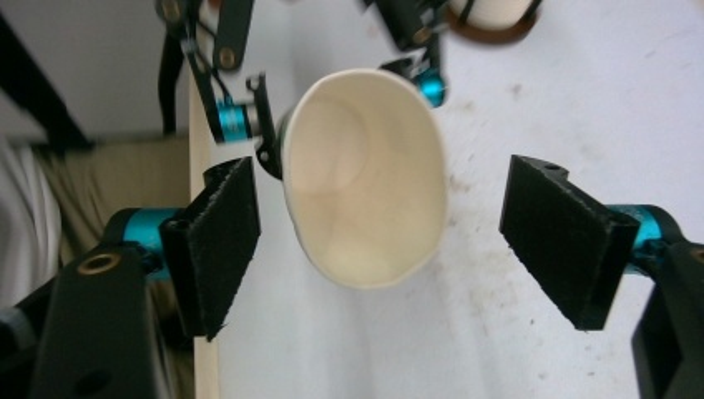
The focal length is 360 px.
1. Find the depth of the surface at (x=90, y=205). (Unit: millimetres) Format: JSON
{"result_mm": 326}
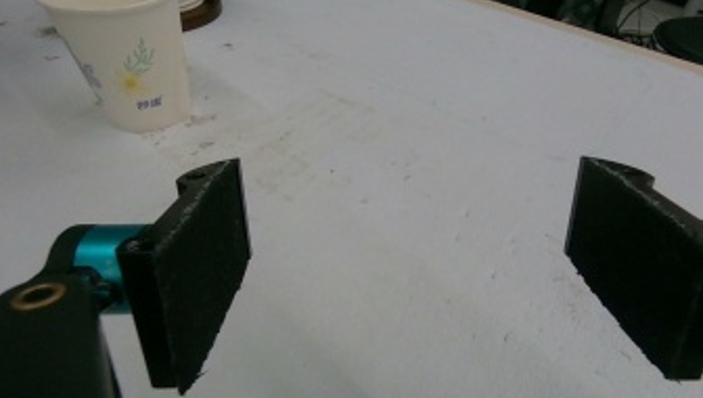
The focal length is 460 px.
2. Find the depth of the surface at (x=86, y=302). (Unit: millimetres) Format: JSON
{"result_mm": 68}
